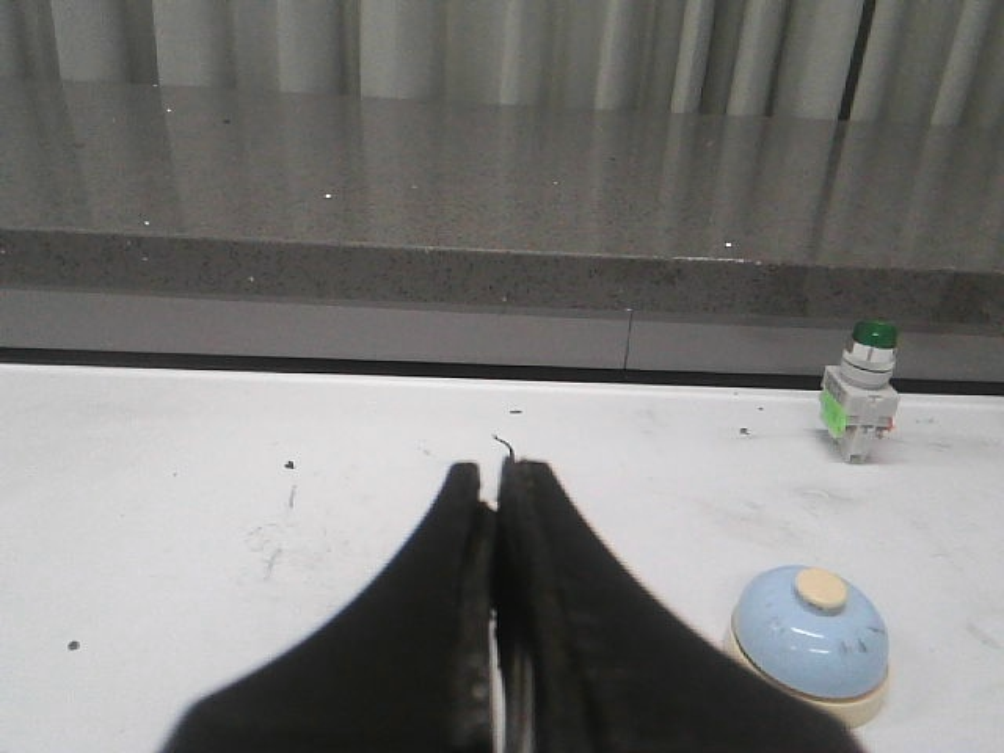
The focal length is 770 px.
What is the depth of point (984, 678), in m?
0.322
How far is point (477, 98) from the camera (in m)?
1.108
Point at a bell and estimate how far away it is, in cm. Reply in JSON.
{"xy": [811, 643], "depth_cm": 29.5}
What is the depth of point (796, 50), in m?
1.075
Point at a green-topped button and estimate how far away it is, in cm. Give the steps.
Pixel: (862, 389)
Edge pixels: (859, 322), (859, 460)
Span in the image = 460 − 322 = 138 px
Physical span ≈ 8.3 cm
Distance = focal length × physical span ÷ span in the image = 770 × 8.3 ÷ 138 = 46.3 cm
